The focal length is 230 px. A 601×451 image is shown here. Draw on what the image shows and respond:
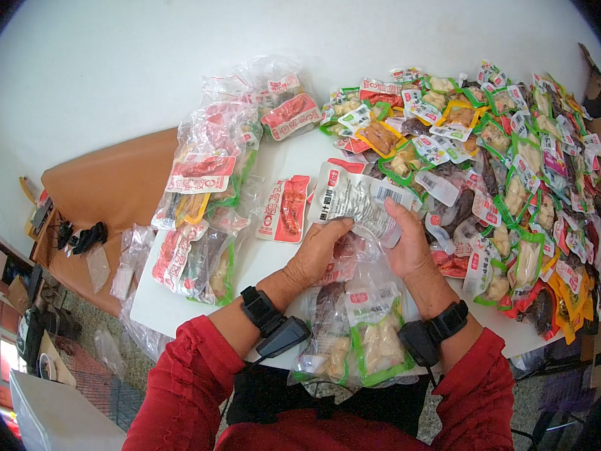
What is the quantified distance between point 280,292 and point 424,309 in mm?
196

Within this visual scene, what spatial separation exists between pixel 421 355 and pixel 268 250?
11.34 inches

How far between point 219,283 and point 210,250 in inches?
2.14

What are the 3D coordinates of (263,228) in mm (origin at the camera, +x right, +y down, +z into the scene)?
(-62, 5, 390)

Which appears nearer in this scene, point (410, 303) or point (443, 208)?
point (410, 303)

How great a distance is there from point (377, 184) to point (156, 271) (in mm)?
382

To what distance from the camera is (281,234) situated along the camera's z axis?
0.384 meters

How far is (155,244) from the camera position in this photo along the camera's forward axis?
396 mm

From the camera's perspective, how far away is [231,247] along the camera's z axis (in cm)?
34.4

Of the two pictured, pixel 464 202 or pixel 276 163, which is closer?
pixel 464 202

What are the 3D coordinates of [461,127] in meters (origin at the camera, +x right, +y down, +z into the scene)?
(0.311, -0.188, 0.336)

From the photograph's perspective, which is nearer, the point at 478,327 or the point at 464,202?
the point at 478,327

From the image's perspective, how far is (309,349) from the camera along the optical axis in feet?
0.828

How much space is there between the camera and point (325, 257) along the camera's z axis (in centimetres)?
26.7

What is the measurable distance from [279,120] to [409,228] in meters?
0.372

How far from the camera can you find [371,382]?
237 mm

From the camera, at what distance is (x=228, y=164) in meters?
0.375

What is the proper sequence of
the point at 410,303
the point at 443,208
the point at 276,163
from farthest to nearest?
1. the point at 276,163
2. the point at 443,208
3. the point at 410,303

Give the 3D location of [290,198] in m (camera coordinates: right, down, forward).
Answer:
(-0.017, -0.047, 0.404)

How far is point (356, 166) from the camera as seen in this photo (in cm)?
43.6

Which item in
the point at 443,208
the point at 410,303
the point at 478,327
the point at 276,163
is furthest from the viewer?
the point at 276,163

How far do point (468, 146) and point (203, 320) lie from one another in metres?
0.530

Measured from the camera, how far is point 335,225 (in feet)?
0.884
